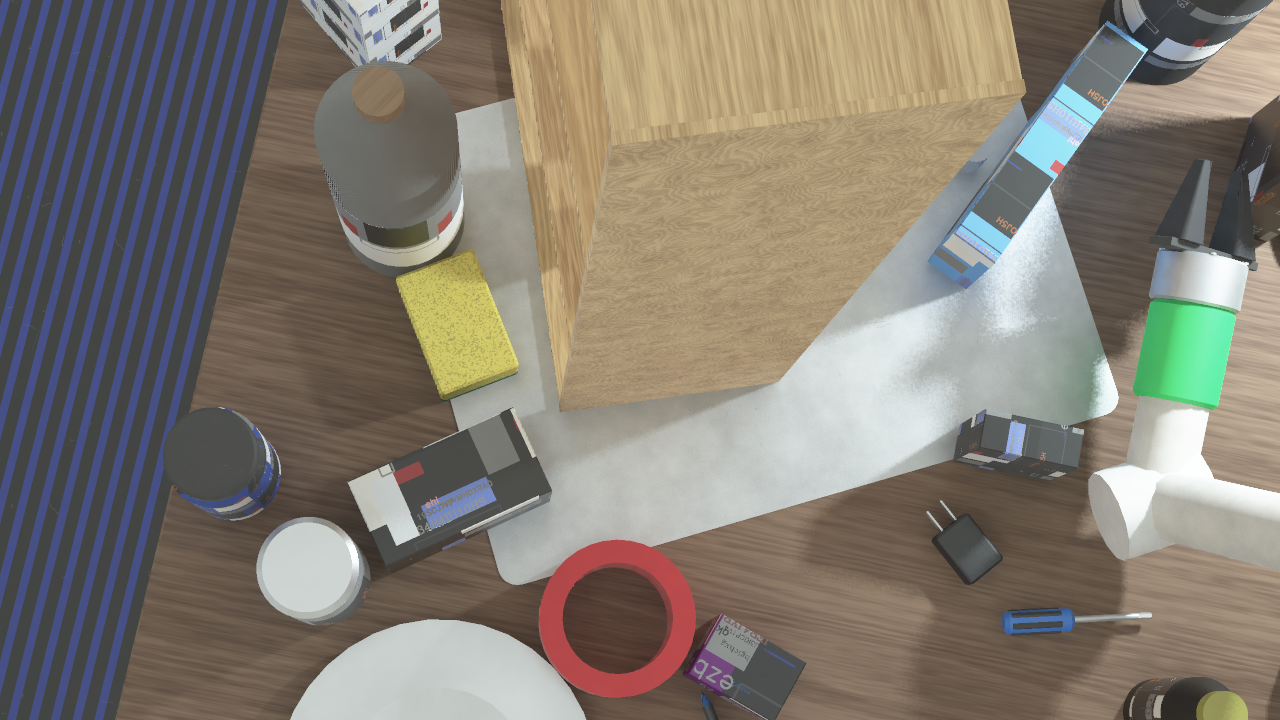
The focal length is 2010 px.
Which is farther out, point <292, 255> or point <611, 121>?
(1) point <292, 255>
(2) point <611, 121>
Answer:
(1)
Which is farther out, point <143, 306> or the box at <451, 490>?
(1) the box at <451, 490>
(2) point <143, 306>
Answer:
(2)
How far does point <509, 347> lie from the point of view of this shot?
(1) 2.81 m
(2) 1.42 m
(3) 3.96 m
(4) 2.00 m
Answer:
(2)
1 m: is point <582, 385> farther than that from the camera?
(1) No
(2) Yes
Answer:
(2)
Report the depth value at the sponge at <457, 325>.
(1) 1.42 m
(2) 0.76 m
Answer:
(1)
Distance from camera to point <978, 447>: does it exceed 0.62 m?
(1) No
(2) Yes
Answer:
(2)
I'd like the distance from the camera to point <414, 589>.
(1) 4.08 m
(2) 2.41 m
(3) 1.42 m
Answer:
(3)
Estimate how far the box at <451, 490> lies from the sponge at <457, 325> in the physical scene.
(1) 0.07 m
(2) 0.13 m
Answer:
(2)
